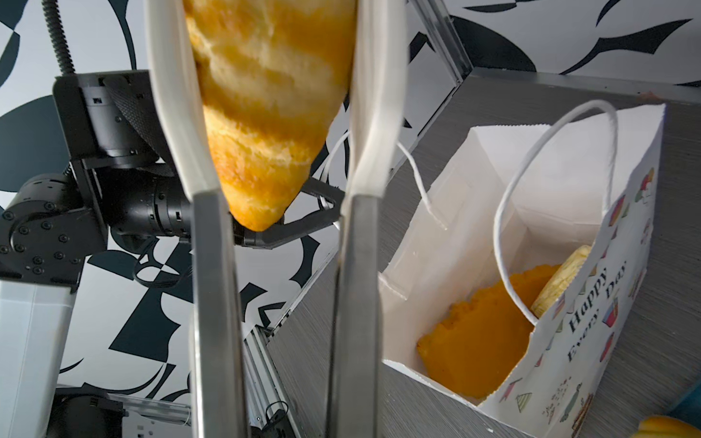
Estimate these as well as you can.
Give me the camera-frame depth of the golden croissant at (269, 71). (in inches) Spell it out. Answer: Three inches.
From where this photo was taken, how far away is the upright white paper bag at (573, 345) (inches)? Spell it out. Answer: Eleven inches.
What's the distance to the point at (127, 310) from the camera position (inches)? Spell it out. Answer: Twenty-three inches.
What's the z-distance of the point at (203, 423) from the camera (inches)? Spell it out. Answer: Two inches.
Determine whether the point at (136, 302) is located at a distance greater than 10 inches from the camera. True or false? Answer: True.
